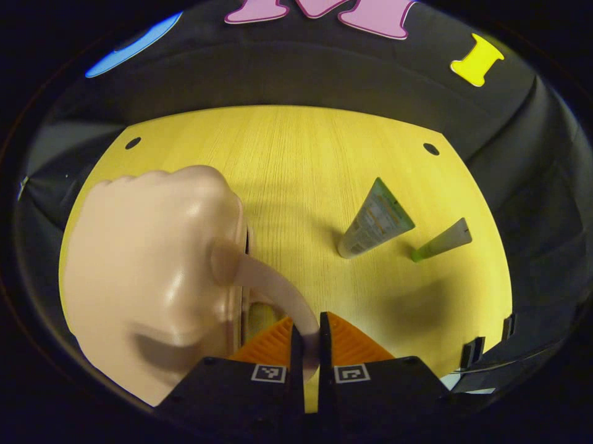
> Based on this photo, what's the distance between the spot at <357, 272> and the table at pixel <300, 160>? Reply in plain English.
The estimated distance from the table at pixel <300, 160> to the spot at <357, 272> is 24.2 centimetres.
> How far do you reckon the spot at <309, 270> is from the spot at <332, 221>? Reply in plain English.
The vector from the spot at <309, 270> to the spot at <332, 221> has a length of 9.4 centimetres.
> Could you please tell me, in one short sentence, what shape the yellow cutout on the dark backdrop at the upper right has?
It is shaped like a capital letter I.
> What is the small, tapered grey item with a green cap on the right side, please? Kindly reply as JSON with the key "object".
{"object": "tube"}
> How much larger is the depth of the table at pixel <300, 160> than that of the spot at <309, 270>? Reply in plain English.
Along the optical axis, the table at pixel <300, 160> is offset behind the spot at <309, 270> by 8.8 centimetres.
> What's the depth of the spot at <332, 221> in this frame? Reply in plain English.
Relative to the camera, the spot at <332, 221> sits at a depth of 30.0 centimetres.
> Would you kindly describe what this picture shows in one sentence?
A gripper with orange fingers reaches over a yellowish wood-grain table holding a large beige object and two tubes, with colourful letters on a dark backdrop behind.
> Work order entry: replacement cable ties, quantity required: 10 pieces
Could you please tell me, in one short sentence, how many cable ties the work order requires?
The work order requires 10 pieces.
